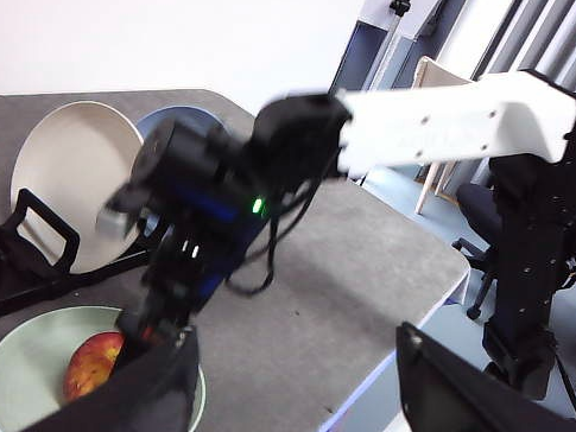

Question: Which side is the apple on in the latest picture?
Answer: left

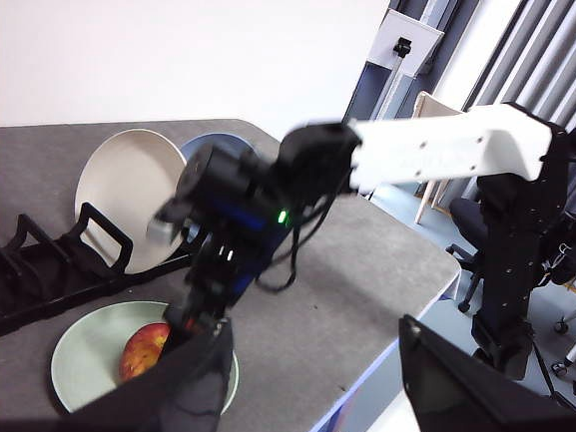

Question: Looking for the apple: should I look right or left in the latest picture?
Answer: left

